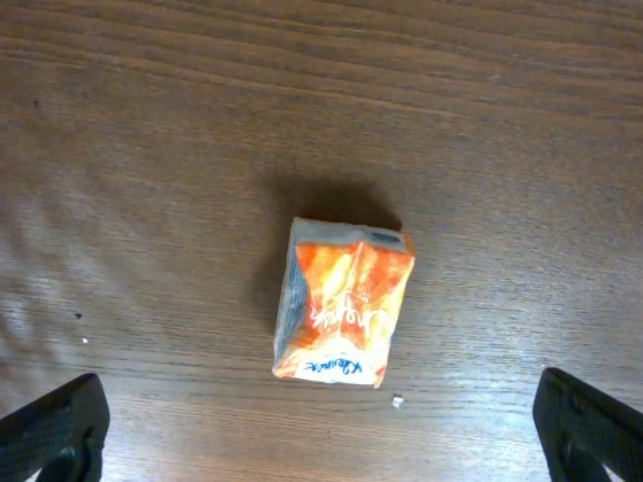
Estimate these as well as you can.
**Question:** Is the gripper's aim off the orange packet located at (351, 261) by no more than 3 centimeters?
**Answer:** yes

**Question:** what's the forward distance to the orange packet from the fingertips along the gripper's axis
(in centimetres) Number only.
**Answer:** 8.3

